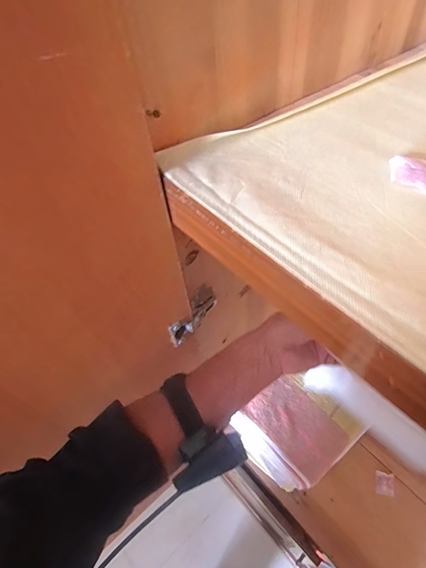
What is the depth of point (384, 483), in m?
0.76
